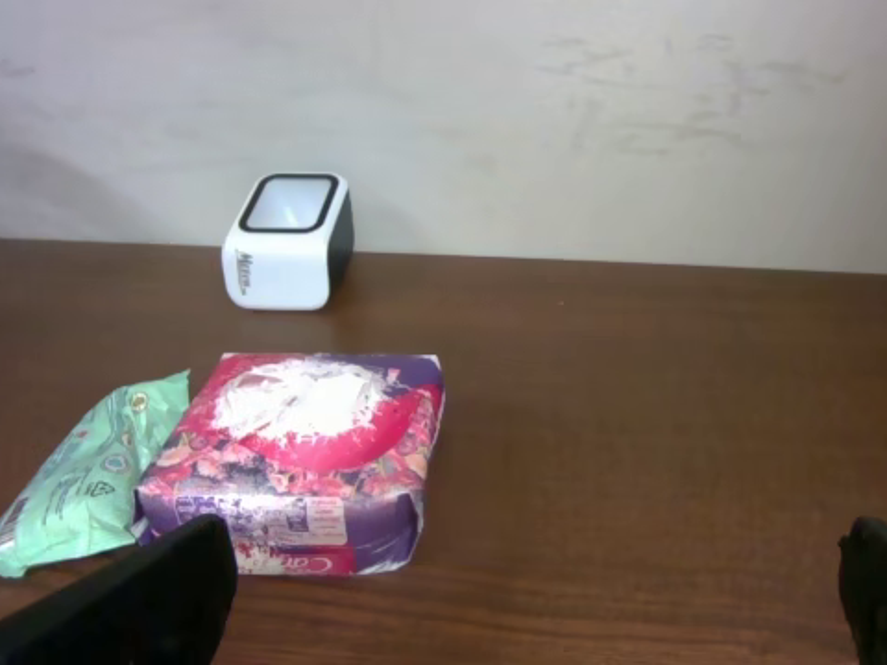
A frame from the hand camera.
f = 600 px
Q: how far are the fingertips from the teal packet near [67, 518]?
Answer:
28.1 centimetres
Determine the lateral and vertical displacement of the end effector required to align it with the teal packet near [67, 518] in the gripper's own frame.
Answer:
left 21.2 centimetres, down 12.0 centimetres
